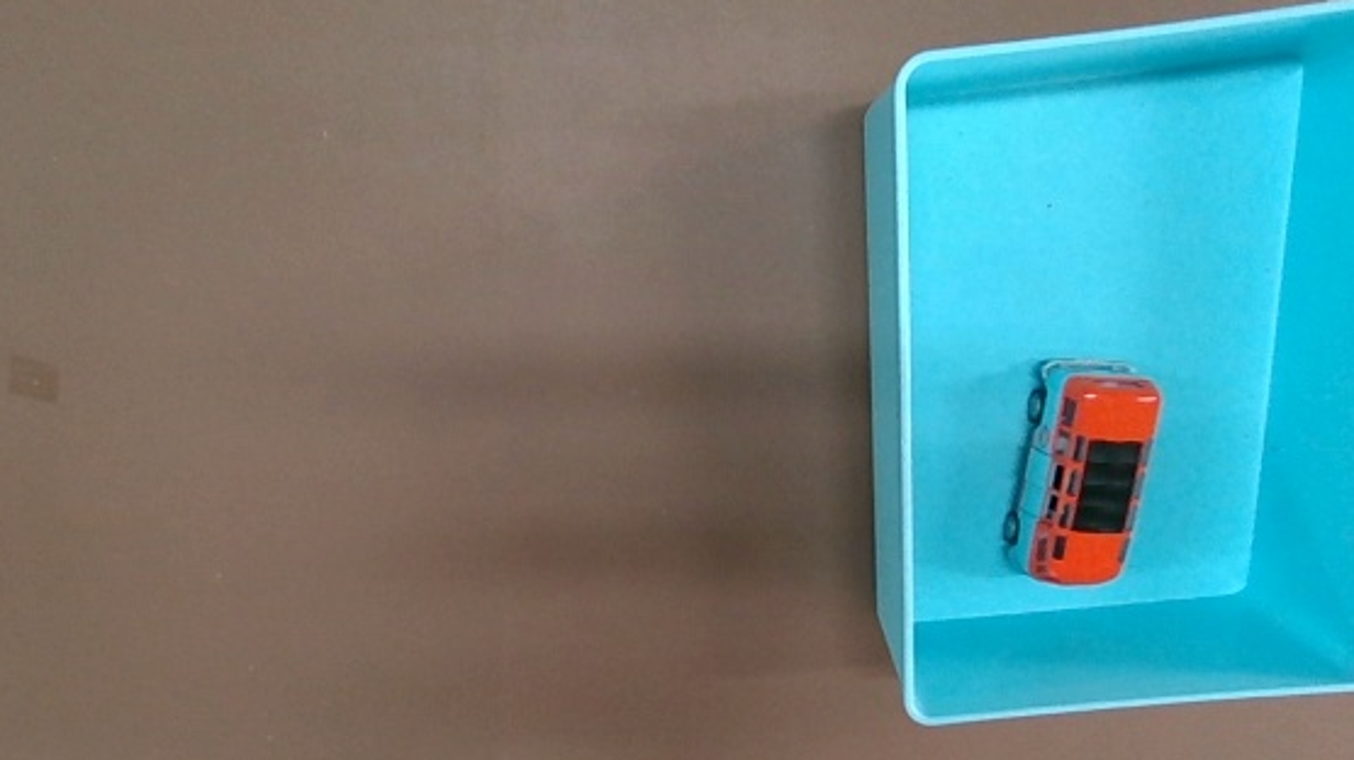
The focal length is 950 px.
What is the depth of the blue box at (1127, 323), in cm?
44.7
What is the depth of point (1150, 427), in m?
0.48
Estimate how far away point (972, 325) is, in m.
0.52
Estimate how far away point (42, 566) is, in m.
0.59
